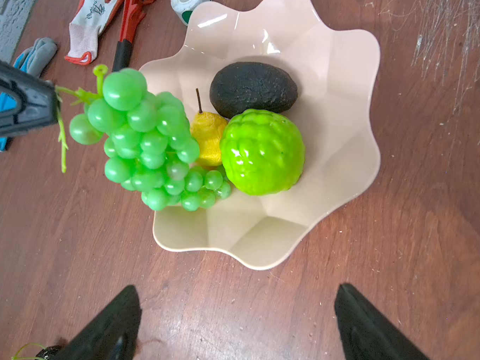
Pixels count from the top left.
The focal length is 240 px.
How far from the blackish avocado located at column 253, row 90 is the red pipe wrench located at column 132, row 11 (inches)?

11.5 inches

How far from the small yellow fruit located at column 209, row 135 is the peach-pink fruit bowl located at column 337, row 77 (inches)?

5.0 inches

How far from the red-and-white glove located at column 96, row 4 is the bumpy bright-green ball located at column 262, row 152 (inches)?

18.3 inches

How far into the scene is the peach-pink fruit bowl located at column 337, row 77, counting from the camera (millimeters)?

215 millimeters

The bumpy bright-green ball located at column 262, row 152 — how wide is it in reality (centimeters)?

7.1 centimeters

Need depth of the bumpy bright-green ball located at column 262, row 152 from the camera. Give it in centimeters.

18.7 centimeters

